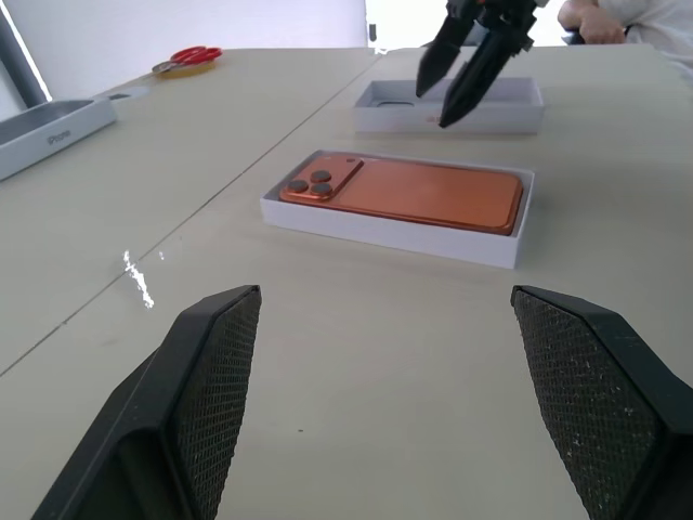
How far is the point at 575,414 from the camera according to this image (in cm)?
7.6

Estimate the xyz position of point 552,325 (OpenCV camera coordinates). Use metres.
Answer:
(0.041, 0.012, 0.085)

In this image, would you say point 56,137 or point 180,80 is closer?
point 56,137

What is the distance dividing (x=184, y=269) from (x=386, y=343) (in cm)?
15.1

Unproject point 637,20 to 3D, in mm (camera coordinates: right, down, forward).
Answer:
(663, -560, 964)

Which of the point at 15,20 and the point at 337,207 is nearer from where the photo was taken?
the point at 337,207

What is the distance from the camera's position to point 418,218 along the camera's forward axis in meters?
0.267

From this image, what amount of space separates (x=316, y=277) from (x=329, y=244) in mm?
36

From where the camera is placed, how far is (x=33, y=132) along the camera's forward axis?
46.0 centimetres

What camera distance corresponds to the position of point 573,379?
7.7 centimetres

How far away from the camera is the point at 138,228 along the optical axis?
332 millimetres

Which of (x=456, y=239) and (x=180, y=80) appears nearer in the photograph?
(x=456, y=239)

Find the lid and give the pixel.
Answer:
[502, 118]

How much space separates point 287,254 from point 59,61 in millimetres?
929

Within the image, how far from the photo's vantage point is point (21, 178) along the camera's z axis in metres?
0.441

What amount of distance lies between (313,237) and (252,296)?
0.202 meters

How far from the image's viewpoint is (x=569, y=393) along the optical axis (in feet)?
0.257

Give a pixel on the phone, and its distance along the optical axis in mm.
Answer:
(417, 193), 289 mm

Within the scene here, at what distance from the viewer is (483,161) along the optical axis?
1.170 feet
